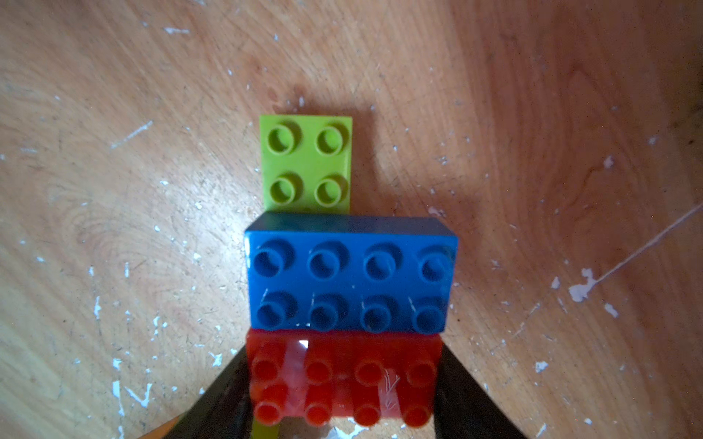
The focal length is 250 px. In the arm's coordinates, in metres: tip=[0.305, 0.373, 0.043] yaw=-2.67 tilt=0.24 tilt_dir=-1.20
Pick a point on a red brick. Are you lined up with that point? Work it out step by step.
Red brick: pixel (365, 355)
Spot straight below the gripper: (346, 355)
Offset right in the picture ≈ 0.005 m
Offset up in the picture ≈ 0.017 m
Picture right, in the arm's axes = (cos(yaw), sin(yaw)) = (cos(-2.67), sin(-2.67)) = (-0.891, -0.454)
Picture up, in the arm's axes = (-sin(yaw), cos(yaw)) = (0.454, -0.891)
Move = offset right * picture right + offset up * picture up = 0.005 * (-0.891, -0.454) + 0.017 * (0.454, -0.891) = (0.003, -0.017) m
New position = tip + move = (0.305, 0.373) + (0.003, -0.017) = (0.308, 0.356) m
Distance to move = sqrt(0.003^2 + (-0.017)^2) = 0.017 m
Lined up (within 0.02 m)? 0.017 < 0.02, so yes
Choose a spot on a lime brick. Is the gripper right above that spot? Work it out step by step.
Lime brick: pixel (305, 164)
Spot straight below the gripper: (346, 355)
Offset right in the picture ≈ -0.014 m
Offset up in the picture ≈ 0.068 m
Picture right, in the arm's axes = (cos(yaw), sin(yaw)) = (cos(-2.67), sin(-2.67)) = (-0.891, -0.454)
Picture up, in the arm's axes = (-sin(yaw), cos(yaw)) = (0.454, -0.891)
Move = offset right * picture right + offset up * picture up = -0.014 * (-0.891, -0.454) + 0.068 * (0.454, -0.891) = (0.043, -0.054) m
New position = tip + move = (0.305, 0.373) + (0.043, -0.054) = (0.348, 0.319) m
Distance to move = sqrt(0.043^2 + (-0.054)^2) = 0.069 m
Lined up (within 0.02 m)? 0.069 >= 0.02, so no
